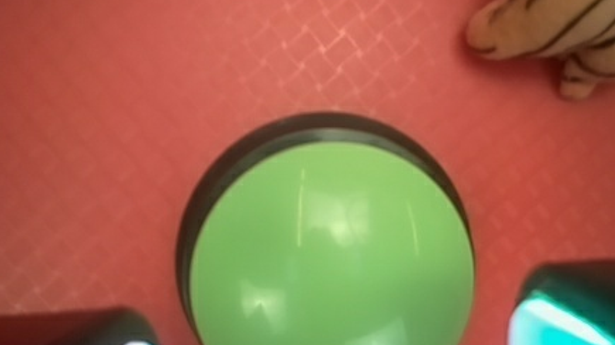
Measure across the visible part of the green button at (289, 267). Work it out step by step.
Physical size ≈ 7.6 cm
Opposite edges: (177, 267), (474, 267)
Size in the image = 474 - 177 = 297 px
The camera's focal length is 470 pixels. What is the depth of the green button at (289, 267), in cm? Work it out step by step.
Distance = focal length · physical size / size in the image = 470 · 7.6 / 297 = 12.0 cm
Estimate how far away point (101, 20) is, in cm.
13.7
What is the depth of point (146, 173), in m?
0.140
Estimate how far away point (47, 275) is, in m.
0.137
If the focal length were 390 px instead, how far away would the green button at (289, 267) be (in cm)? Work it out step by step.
Distance = focal length · physical size / size in the image = 390 · 7.6 / 297 = 10.0 cm
